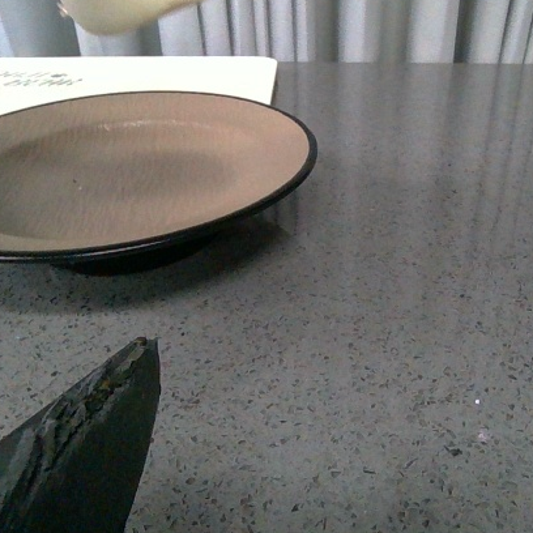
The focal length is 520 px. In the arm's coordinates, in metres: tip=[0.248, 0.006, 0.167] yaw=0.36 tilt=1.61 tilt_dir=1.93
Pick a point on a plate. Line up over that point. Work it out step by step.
Plate: pixel (96, 166)
Where the gripper would land: below the image
Error right in the image: about -0.159 m
Error up in the image: about 0.249 m
Image right, in the arm's axes = (cos(yaw), sin(yaw)) = (cos(0.36), sin(0.36)) = (0.936, 0.352)
Image up, in the arm's axes = (-sin(yaw), cos(yaw)) = (-0.352, 0.936)
Move = error right * image right + error up * image up = -0.159 * (0.936, 0.352) + 0.249 * (-0.352, 0.936) = (-0.236, 0.177) m
Target = tip + move = (0.248, 0.006) + (-0.236, 0.177) = (0.012, 0.183) m
Distance to move = sqrt((-0.236)^2 + 0.177^2) = 0.295 m
Already lined up (within 0.02 m)? 0.295 >= 0.02, so no
